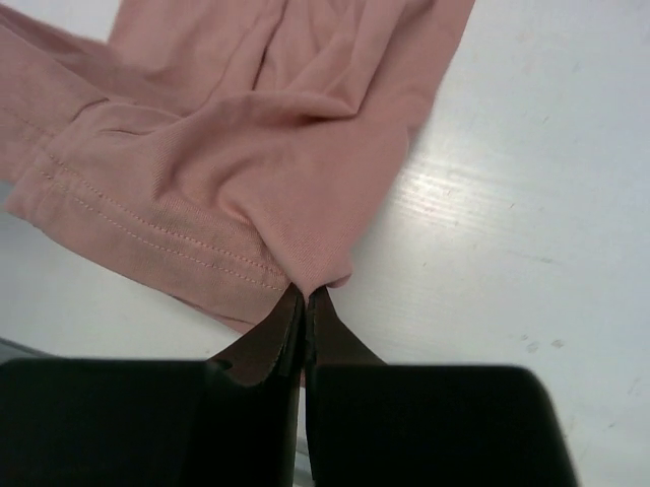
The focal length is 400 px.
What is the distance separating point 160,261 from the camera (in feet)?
0.525

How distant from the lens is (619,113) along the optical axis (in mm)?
253

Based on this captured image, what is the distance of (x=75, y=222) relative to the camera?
0.545 feet

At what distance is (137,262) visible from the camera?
0.530ft

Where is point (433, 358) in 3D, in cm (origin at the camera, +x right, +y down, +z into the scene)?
(7.0, 7.1, 25.7)

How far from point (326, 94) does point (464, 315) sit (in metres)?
0.169

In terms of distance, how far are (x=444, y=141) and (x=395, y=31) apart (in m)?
0.080

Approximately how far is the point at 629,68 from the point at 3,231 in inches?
17.92

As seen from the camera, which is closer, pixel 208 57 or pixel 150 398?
pixel 150 398

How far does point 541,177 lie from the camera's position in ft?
0.841

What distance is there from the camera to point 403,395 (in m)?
0.032

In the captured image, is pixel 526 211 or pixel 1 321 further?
pixel 1 321

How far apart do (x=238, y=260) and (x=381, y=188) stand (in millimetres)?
114

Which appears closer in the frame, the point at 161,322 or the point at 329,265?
the point at 329,265

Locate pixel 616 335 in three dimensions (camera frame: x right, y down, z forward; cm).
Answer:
(18.2, 5.3, 24.5)

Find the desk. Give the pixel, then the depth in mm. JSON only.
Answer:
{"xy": [528, 203], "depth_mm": 256}

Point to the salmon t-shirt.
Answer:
(254,152)

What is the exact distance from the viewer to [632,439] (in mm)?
240

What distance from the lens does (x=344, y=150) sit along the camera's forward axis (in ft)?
0.818
